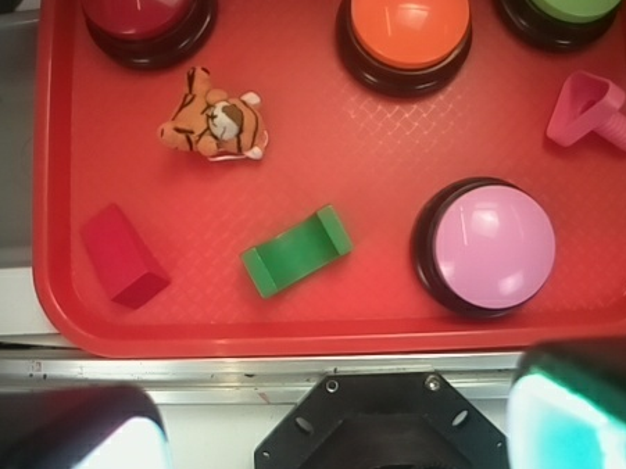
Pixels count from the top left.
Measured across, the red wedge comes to 0.04 m.
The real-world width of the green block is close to 0.03 m.
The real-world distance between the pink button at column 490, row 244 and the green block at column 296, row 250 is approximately 0.12 m.
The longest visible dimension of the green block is 0.06 m.
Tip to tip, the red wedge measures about 0.06 m.
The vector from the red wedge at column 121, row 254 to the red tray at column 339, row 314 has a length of 0.14 m.
